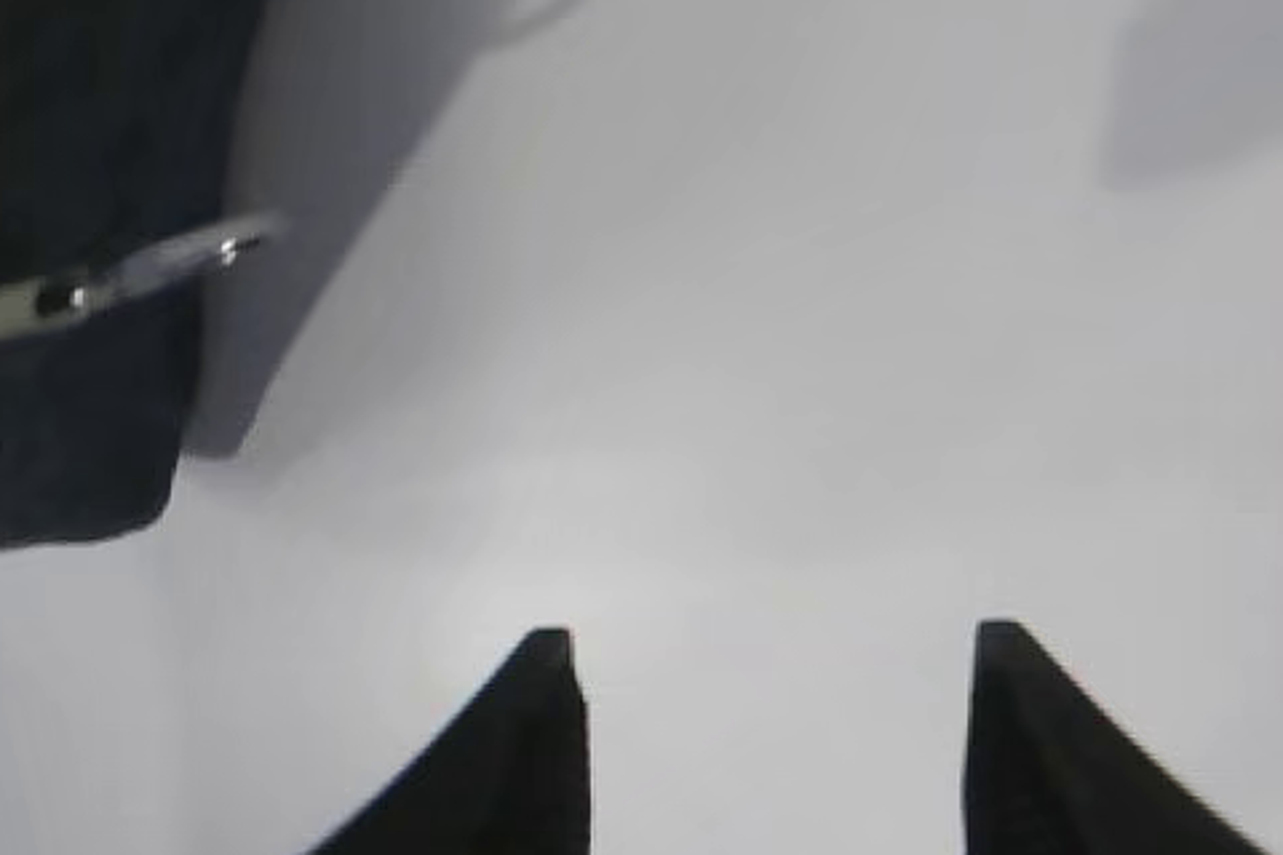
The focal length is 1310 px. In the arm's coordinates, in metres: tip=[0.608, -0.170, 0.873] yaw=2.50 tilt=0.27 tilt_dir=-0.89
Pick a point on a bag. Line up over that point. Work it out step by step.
Bag: at (65, 142)
Going straight down, the gripper lands at: (901, 415)
Gap right in the picture ≈ -0.105 m
Gap up in the picture ≈ 0.042 m
Picture right, in the arm's axes = (cos(yaw), sin(yaw)) = (cos(2.50), sin(2.50)) = (-0.801, 0.598)
Picture up, in the arm's axes = (-sin(yaw), cos(yaw)) = (-0.598, -0.801)
Move = gap right · picture right + gap up · picture up = -0.105 · (-0.801, 0.598) + 0.042 · (-0.598, -0.801) = (0.059, -0.096) m
New position = tip + move = (0.608, -0.170) + (0.059, -0.096) = (0.667, -0.266) m
Length of the move = √(0.059² + (-0.096)²) = 0.113 m
Already lined up (within 0.02 m)? 0.113 ≥ 0.02, so no
